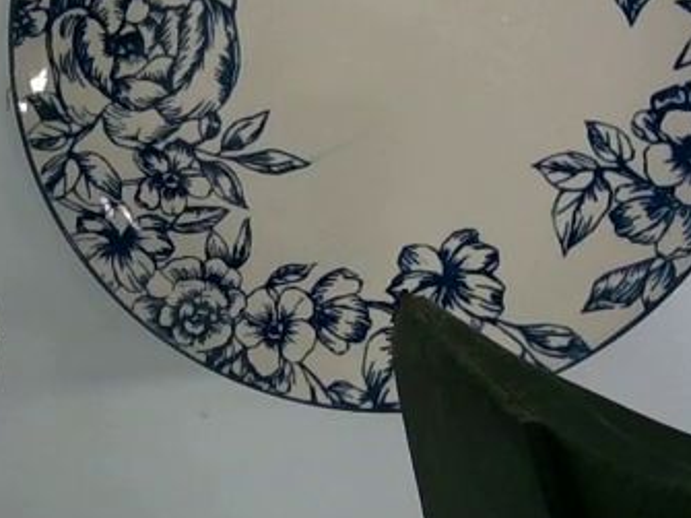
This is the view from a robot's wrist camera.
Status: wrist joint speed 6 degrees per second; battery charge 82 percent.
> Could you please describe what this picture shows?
The picture shows part of a pale plate decorated with dark blue flowers and leaves, resting on a white surface, with a dark gripper finger extending over its edge.
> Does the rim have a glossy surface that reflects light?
Yes, bright reflections are visible on the rim.
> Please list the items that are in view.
A floral plate, a dark gripper finger and a white surface.
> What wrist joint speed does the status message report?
The reported wrist joint speed is 6 degrees per second.
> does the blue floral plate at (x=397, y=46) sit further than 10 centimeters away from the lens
Yep
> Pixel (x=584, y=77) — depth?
About 24.7 centimeters.
